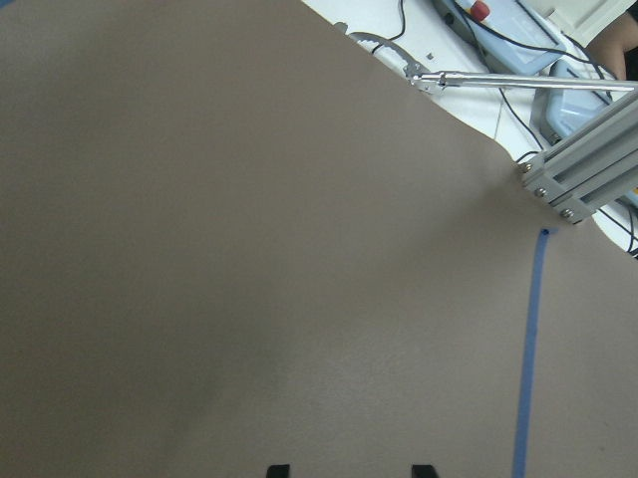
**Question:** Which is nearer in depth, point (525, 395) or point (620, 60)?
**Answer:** point (525, 395)

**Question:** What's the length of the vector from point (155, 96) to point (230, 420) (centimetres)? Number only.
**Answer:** 18.9

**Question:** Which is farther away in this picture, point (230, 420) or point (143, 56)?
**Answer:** point (143, 56)

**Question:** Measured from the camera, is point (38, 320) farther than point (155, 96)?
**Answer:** Nope

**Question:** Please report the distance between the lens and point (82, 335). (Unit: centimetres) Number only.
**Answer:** 20.0

